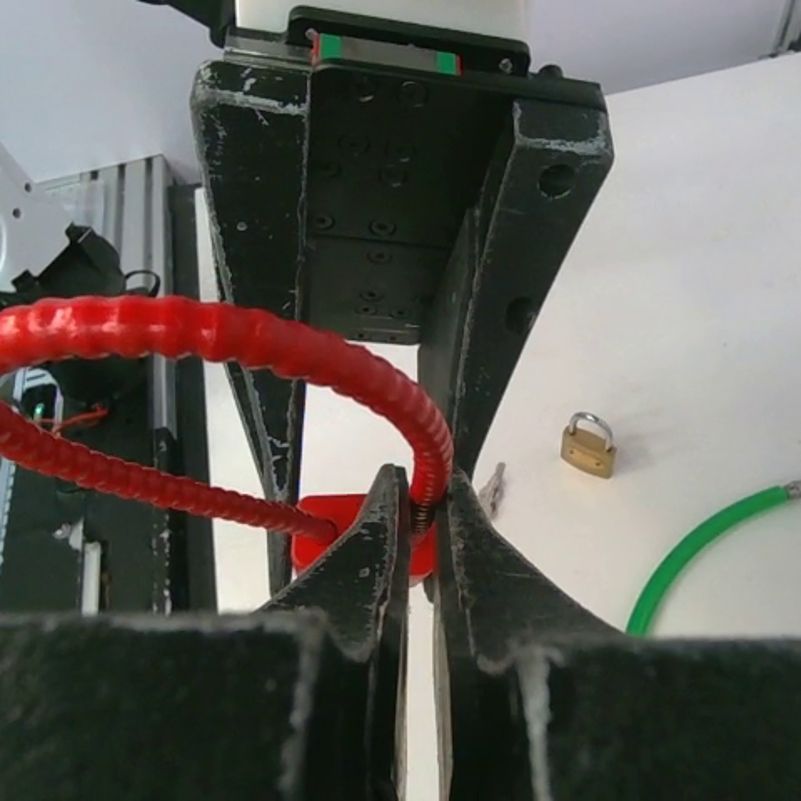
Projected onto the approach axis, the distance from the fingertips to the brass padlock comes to 196 mm.
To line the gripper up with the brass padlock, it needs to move 105 mm to the right.
